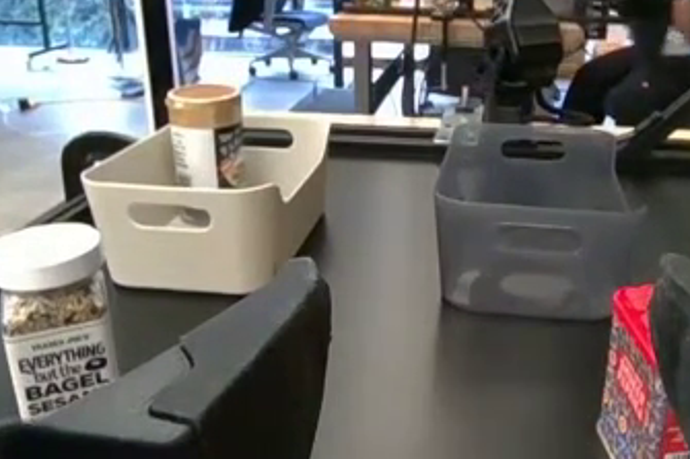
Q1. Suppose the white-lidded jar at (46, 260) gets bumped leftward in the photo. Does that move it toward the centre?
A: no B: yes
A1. A

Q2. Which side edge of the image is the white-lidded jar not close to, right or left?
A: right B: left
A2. A

